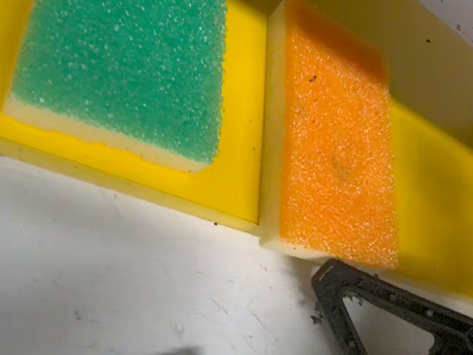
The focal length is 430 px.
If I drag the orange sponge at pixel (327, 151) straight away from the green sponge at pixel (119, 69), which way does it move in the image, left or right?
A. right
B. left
A
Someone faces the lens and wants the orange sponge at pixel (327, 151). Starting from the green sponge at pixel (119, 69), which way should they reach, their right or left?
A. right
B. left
B
